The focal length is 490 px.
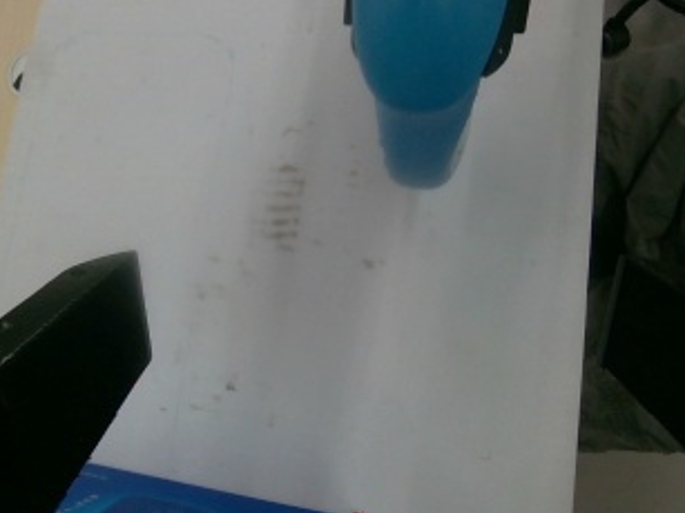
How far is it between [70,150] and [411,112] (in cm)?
36.1

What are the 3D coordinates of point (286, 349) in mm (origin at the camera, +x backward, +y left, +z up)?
(-375, 44, -72)

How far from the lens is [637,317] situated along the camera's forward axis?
0.281ft

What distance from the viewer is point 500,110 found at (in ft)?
1.282

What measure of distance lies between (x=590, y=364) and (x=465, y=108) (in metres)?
0.339

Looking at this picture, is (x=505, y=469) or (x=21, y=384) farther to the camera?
(x=505, y=469)

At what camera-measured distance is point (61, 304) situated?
0.071 m

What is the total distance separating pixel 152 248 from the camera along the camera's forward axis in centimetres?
39.8

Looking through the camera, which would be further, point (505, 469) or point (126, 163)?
point (126, 163)

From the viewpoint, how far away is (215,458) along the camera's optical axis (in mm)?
366

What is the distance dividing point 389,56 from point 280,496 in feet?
1.046

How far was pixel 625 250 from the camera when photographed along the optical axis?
49.1 centimetres

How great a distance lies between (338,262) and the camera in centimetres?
38.2

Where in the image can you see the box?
[175,507]

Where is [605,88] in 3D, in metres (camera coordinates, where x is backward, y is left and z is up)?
(-0.483, -0.258, 0.166)

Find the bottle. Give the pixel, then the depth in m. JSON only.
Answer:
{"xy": [425, 76], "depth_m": 0.167}

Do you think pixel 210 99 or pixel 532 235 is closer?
pixel 532 235

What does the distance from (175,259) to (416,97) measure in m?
0.282

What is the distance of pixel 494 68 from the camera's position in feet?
0.660
